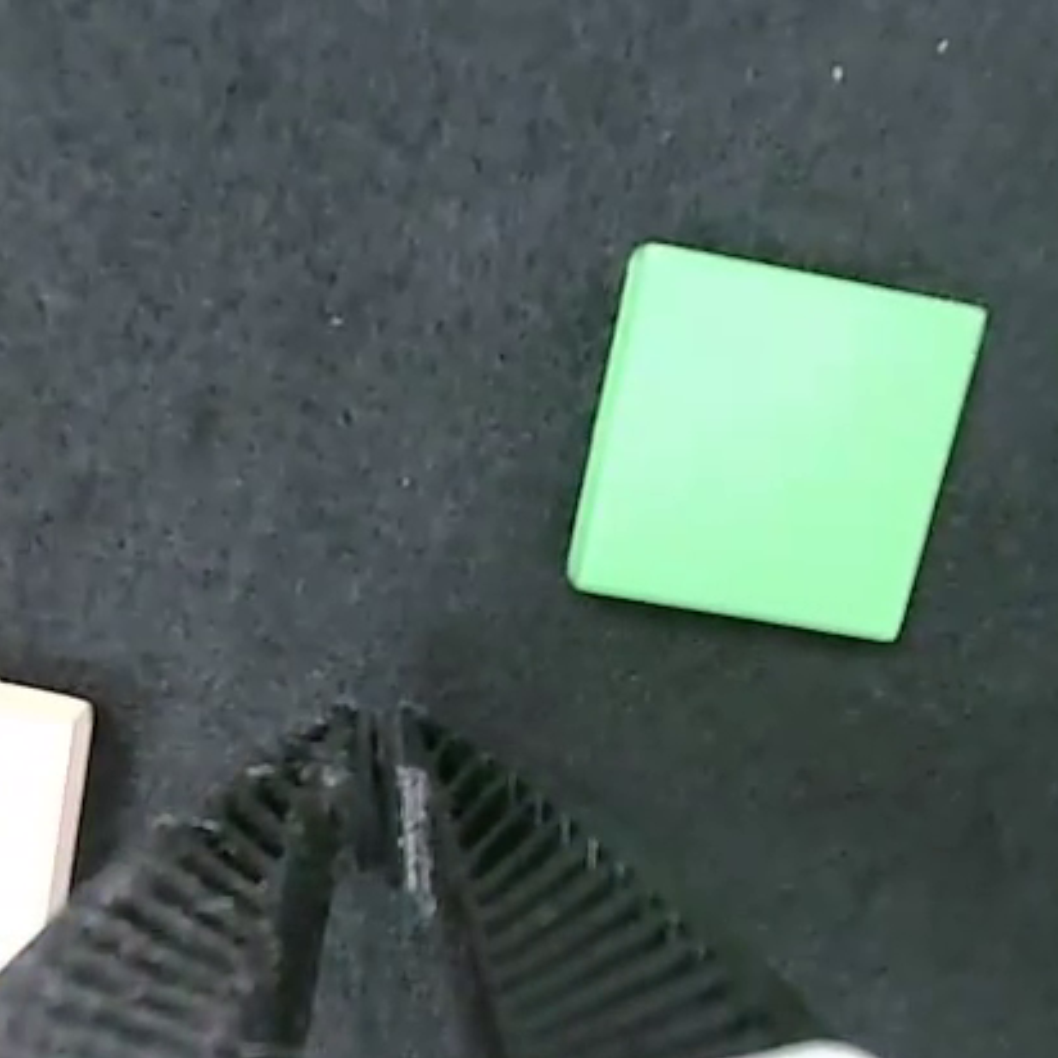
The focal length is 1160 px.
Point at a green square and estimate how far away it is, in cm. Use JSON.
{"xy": [781, 445], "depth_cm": 12.0}
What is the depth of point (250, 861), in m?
0.10
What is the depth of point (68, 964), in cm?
9.1
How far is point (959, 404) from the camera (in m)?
0.12
